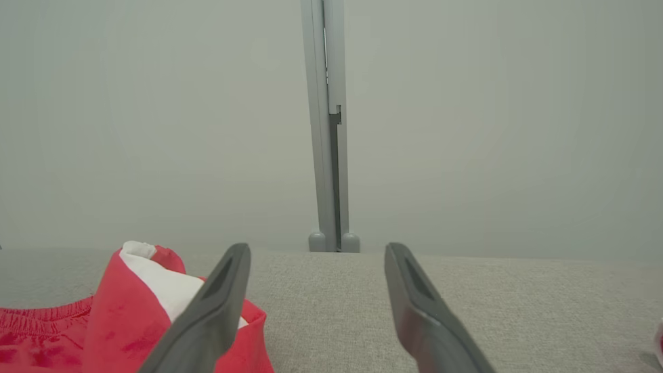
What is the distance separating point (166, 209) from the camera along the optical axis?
2.499 ft

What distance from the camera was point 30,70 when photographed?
0.69m

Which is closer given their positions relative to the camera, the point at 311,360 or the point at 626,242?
the point at 311,360

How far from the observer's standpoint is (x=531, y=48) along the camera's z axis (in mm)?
566

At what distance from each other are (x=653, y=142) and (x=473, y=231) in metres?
0.32

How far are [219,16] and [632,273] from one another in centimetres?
69.2

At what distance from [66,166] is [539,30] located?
0.99m

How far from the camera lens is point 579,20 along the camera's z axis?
54.4 centimetres

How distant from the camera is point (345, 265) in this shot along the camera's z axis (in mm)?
369

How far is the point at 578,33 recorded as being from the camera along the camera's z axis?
55.0 cm

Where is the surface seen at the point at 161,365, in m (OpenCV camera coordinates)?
(-0.032, 0.034, 0.059)

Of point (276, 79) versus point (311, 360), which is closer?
point (311, 360)

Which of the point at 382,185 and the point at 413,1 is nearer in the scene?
the point at 413,1

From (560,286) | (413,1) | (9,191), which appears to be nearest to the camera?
(560,286)

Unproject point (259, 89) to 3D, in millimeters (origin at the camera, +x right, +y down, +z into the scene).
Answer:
(-138, -183, 647)

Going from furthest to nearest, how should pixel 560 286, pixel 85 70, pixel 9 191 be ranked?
pixel 9 191
pixel 85 70
pixel 560 286

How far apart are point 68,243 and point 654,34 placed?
128.8cm

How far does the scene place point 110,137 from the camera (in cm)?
71.9

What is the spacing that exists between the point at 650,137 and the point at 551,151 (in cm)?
15.0

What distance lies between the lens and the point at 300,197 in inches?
27.98

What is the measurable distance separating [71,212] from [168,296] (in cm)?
81.0

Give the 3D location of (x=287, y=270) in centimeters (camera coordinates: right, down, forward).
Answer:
(-4.8, 9.2, 35.6)

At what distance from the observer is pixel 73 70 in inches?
26.67
